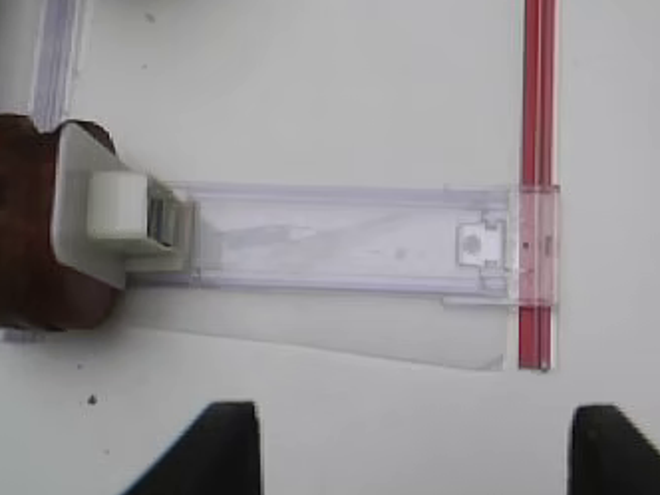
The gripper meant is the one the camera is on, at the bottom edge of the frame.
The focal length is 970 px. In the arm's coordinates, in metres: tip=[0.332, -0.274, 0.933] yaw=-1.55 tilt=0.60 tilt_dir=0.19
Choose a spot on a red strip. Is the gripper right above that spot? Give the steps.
Red strip: at (537, 154)
Going straight down, the gripper lands at: (478, 446)
Error right in the image ≈ 0.020 m
Error up in the image ≈ 0.093 m
Image right, in the arm's axes = (cos(yaw), sin(yaw)) = (cos(-1.55), sin(-1.55)) = (0.021, -1.000)
Image up, in the arm's axes = (-sin(yaw), cos(yaw)) = (1.000, 0.021)
Move = error right · image right + error up · image up = 0.020 · (0.021, -1.000) + 0.093 · (1.000, 0.021) = (0.093, -0.018) m
New position = tip + move = (0.332, -0.274) + (0.093, -0.018) = (0.425, -0.292) m
Distance to move = √(0.093² + (-0.018)²) = 0.095 m
Lined up (within 0.02 m)? 0.095 ≥ 0.02, so no
